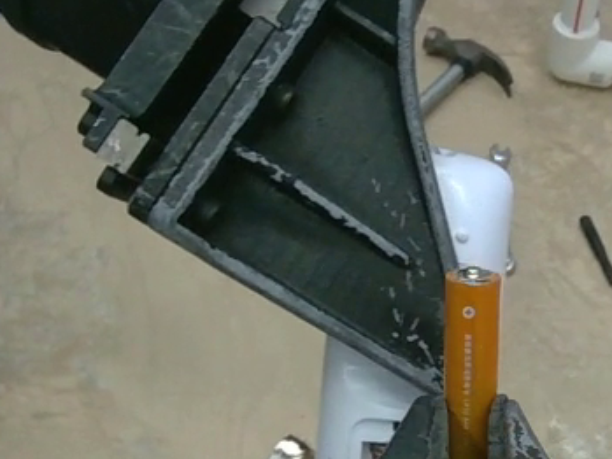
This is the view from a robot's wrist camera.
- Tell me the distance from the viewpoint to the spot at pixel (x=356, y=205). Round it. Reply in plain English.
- Estimated at 18cm.
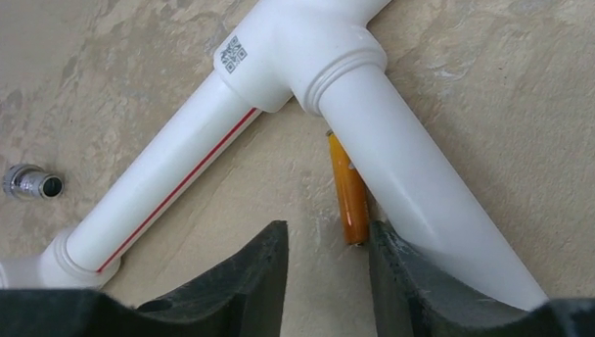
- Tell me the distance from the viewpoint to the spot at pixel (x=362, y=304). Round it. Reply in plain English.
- Estimated at 15cm.
